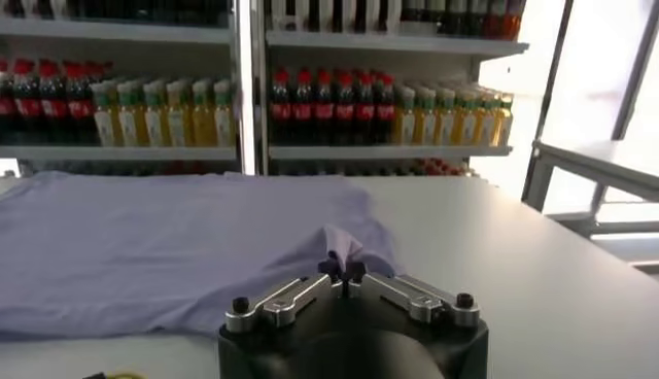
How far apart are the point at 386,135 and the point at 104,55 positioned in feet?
3.637

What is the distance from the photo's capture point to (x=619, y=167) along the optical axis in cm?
80.0

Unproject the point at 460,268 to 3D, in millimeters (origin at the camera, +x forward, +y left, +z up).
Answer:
(367, -137, -80)

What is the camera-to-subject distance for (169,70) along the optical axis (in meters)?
1.335

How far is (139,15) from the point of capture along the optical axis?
1.015 meters

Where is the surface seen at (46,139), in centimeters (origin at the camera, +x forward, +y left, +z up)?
(105.5, 89.5, 16.8)

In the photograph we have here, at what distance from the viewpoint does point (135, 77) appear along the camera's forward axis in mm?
1210

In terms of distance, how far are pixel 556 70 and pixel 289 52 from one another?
937 mm

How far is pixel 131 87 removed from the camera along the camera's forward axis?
106.3 centimetres

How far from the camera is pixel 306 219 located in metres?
0.468

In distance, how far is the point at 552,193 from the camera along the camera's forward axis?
86.52 inches

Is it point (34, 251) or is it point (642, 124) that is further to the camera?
point (642, 124)

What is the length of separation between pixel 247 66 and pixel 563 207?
2237mm

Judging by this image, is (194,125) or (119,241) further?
(194,125)

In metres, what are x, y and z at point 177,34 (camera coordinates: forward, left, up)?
(1.001, 0.461, 0.469)

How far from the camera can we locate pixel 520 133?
72.41 inches

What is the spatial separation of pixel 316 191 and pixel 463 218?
23.3cm

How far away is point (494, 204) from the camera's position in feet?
1.764

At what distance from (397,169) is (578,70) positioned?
1.306 metres

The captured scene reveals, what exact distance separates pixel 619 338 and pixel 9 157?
4.806 ft

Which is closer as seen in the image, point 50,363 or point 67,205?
point 50,363

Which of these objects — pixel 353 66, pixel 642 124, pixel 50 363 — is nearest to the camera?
pixel 50 363

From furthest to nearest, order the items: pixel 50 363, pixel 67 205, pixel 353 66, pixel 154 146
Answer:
1. pixel 353 66
2. pixel 154 146
3. pixel 67 205
4. pixel 50 363
